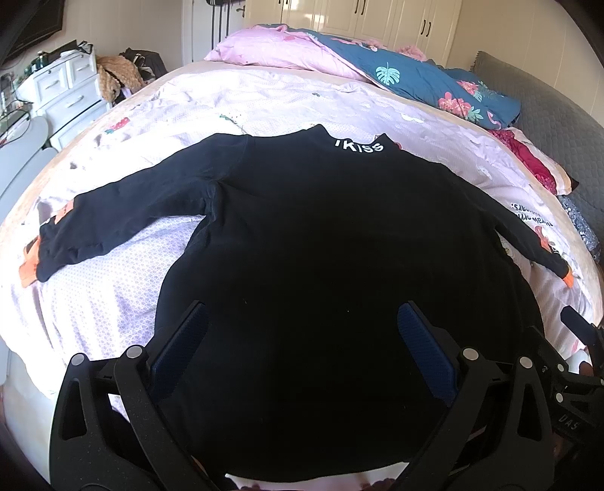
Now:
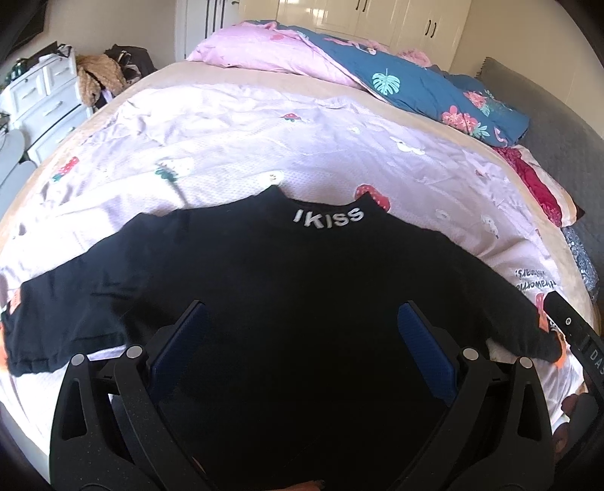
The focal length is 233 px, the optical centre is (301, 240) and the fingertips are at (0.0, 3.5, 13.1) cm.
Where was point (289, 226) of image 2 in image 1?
[331, 149]
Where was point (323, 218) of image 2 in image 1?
[355, 145]
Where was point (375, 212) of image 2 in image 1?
[392, 146]
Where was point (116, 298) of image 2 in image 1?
[201, 177]
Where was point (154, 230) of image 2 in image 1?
[229, 143]
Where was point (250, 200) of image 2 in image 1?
[302, 132]
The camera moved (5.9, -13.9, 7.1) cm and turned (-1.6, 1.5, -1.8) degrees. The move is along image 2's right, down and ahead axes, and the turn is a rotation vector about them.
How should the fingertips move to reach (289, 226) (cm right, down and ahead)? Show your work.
Same point in image 1: (331, 149)
Lens distortion: too large to triangulate
Depth by eye ~ 27.4 cm
Right of the camera = (x - centre x) * depth / focal length = (289 - 301) * 27.4 / 233 = -1.4 cm
Down from the camera = (y - centre y) * depth / focal length = (226 - 240) * 27.4 / 233 = -1.6 cm
From the fingertips = (right, down, depth) - fingertips = (-1.4, -1.6, 27.4) - (0.0, 3.5, 13.1) = (-1.4, -5.1, 14.3) cm
Is that point where the fingertips would close? no
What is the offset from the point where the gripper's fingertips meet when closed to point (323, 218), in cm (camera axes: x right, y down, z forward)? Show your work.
Same point in image 1: (355, 145)
Lens distortion: too large to triangulate
Depth by eye ~ 28.9 cm
Right of the camera = (x - centre x) * depth / focal length = (323 - 301) * 28.9 / 233 = 2.7 cm
Down from the camera = (y - centre y) * depth / focal length = (218 - 240) * 28.9 / 233 = -2.7 cm
From the fingertips = (right, down, depth) - fingertips = (2.7, -2.7, 28.9) - (0.0, 3.5, 13.1) = (2.7, -6.2, 15.8) cm
Is that point where the fingertips would close? no
